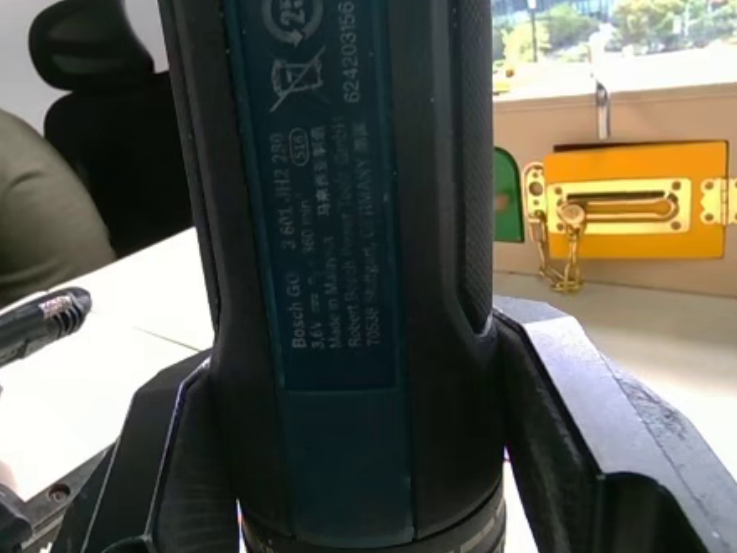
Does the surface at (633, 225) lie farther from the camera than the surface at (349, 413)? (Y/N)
Y.
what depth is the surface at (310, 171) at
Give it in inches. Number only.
2.6
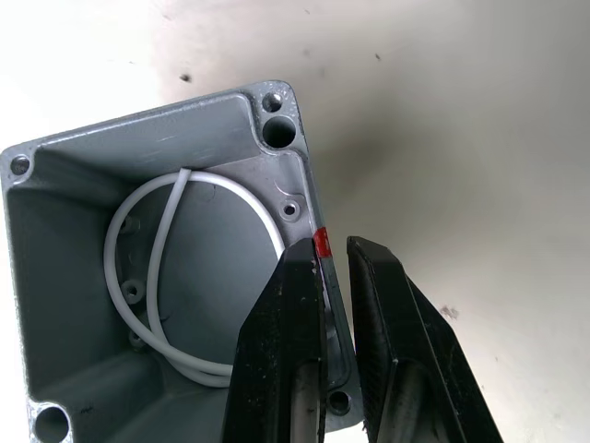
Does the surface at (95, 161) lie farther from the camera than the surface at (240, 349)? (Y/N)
Y.
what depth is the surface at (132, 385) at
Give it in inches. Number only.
4.2
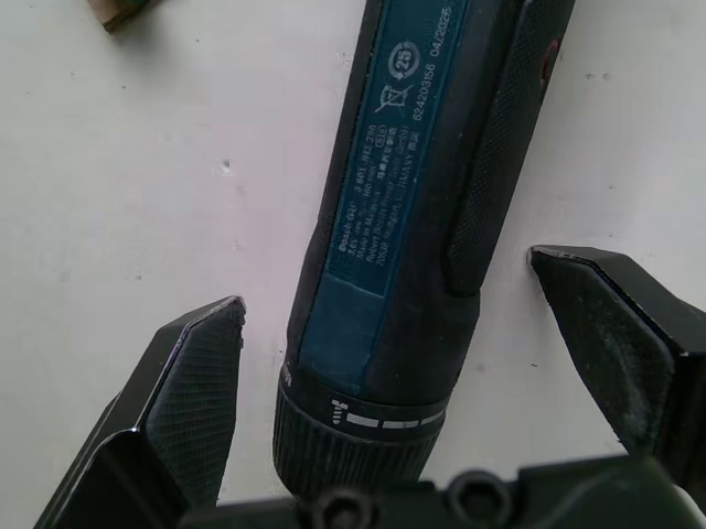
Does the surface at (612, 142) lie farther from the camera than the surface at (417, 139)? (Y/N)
Y.
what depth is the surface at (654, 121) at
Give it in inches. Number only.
3.8
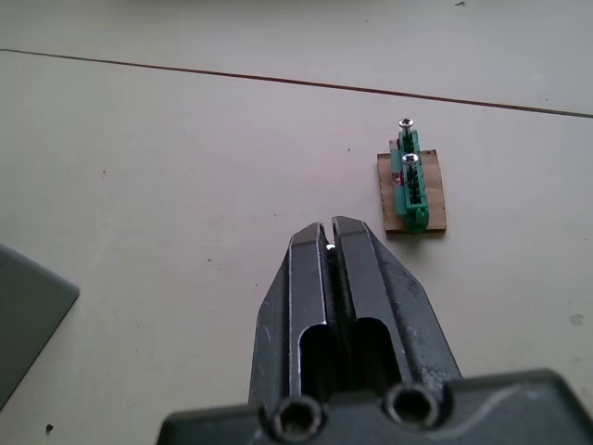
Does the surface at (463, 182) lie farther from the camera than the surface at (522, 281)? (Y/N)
Y.
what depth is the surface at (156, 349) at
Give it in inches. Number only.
6.1
